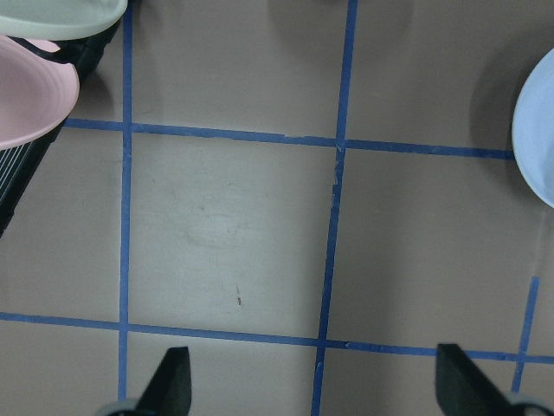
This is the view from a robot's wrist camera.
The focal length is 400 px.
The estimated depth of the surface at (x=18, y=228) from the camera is 47.1 centimeters.
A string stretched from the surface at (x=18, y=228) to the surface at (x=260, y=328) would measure 31.0 centimeters.
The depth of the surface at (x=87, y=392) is 50.4 centimeters.
